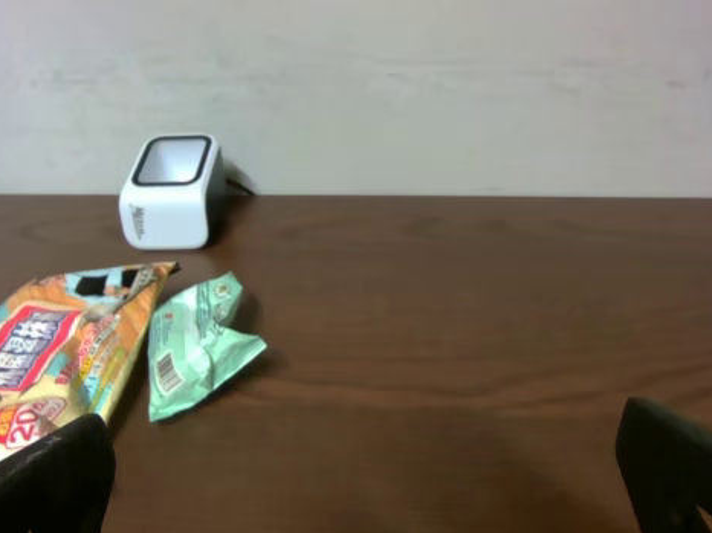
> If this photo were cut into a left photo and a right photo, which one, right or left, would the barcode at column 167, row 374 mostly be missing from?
right
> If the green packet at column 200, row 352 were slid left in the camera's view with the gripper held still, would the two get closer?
no
